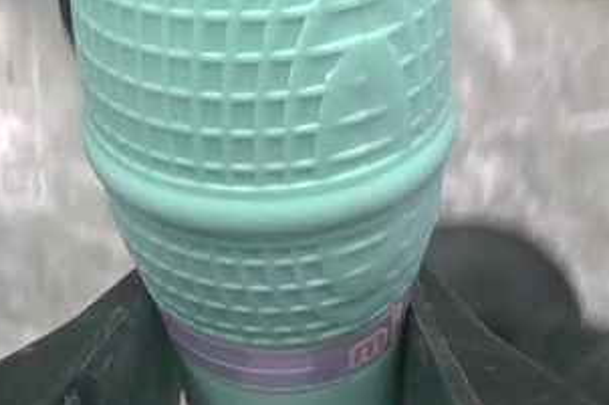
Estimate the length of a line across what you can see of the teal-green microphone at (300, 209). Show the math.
Actual size ~ 3.7 cm
Edge pixels: (116, 221), (438, 201)
Apparent size = sqrt((438 - 116)**2 + (221 - 201)**2) = 323 px
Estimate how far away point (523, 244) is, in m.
0.428
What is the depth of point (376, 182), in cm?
9.3
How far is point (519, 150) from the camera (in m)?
0.452
